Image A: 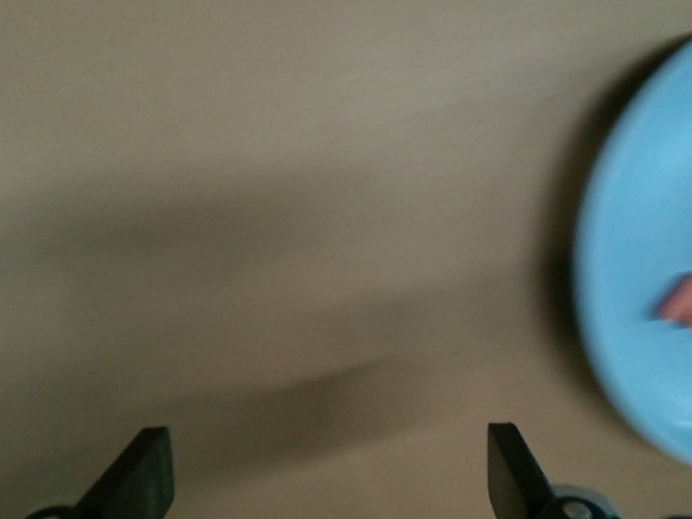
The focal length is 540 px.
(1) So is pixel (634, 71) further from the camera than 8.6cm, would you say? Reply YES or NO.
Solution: YES
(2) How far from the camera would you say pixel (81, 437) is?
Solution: 21.7cm
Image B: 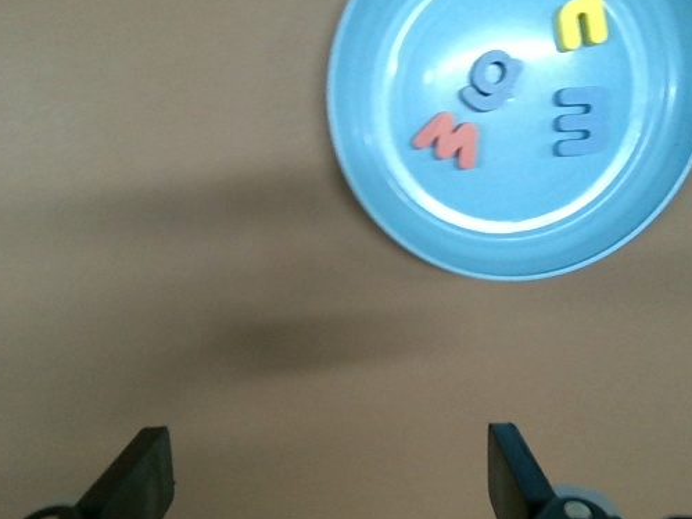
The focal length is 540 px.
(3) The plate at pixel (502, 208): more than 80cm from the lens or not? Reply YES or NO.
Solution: NO
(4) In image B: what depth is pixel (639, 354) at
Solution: 32.6cm
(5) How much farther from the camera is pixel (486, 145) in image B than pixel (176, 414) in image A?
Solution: 7.6cm
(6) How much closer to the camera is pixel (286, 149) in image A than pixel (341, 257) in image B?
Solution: 11.5cm
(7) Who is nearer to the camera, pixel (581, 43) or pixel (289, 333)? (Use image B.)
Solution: pixel (581, 43)
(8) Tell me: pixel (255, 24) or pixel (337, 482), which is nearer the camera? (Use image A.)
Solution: pixel (255, 24)
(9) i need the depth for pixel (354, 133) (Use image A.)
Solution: 20.6cm
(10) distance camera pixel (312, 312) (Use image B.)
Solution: 32.9cm
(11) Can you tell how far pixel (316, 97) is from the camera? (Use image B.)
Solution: 29.7cm
